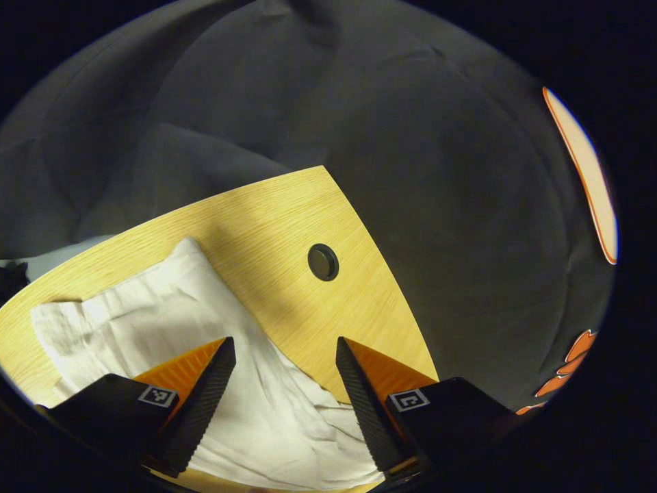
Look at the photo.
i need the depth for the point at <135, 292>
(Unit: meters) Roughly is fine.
0.16
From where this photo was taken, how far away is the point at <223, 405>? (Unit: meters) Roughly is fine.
0.16
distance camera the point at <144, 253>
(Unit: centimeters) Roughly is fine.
18
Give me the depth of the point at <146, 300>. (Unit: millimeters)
163
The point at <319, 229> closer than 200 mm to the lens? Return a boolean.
False
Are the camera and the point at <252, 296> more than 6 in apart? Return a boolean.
True
